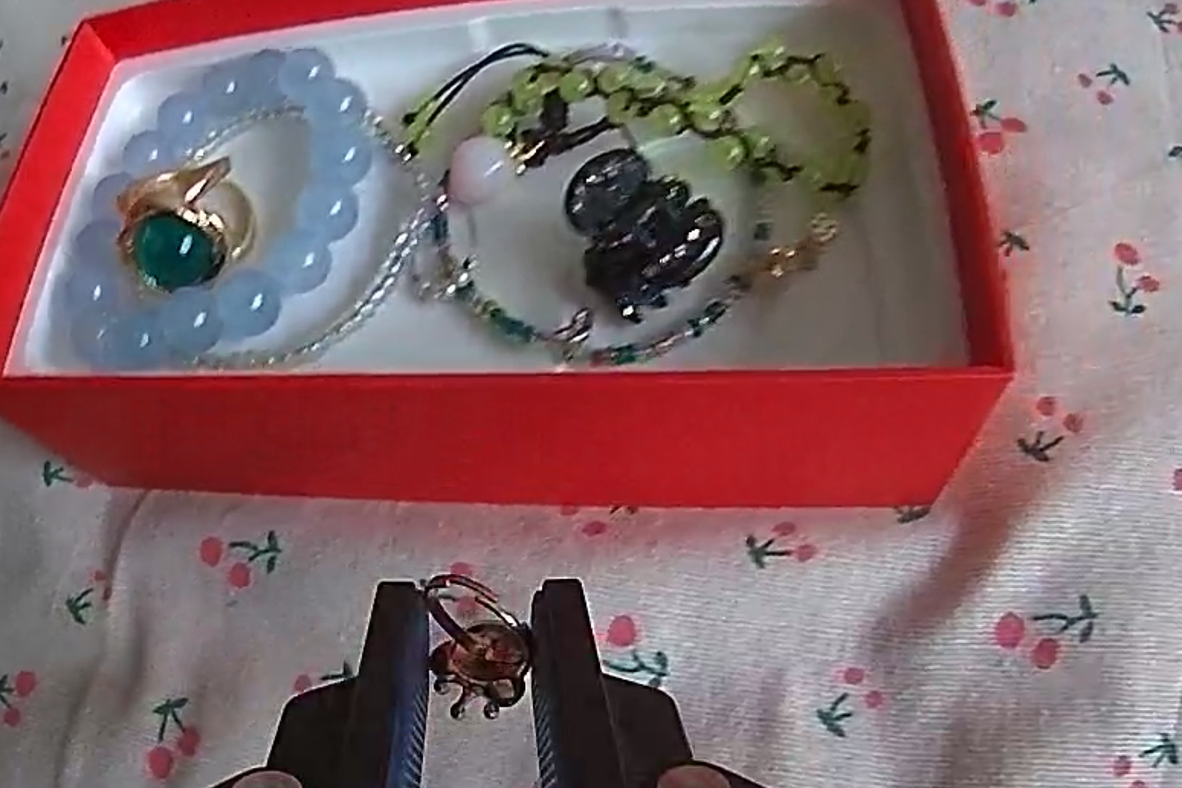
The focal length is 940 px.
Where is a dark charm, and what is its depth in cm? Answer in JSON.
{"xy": [651, 232], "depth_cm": 14.1}
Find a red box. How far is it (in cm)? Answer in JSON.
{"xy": [761, 439], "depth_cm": 13.6}
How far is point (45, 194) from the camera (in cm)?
18.1
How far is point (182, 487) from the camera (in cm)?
19.3
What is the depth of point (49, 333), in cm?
17.3
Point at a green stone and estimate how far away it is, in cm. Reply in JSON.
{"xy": [176, 254], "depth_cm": 16.8}
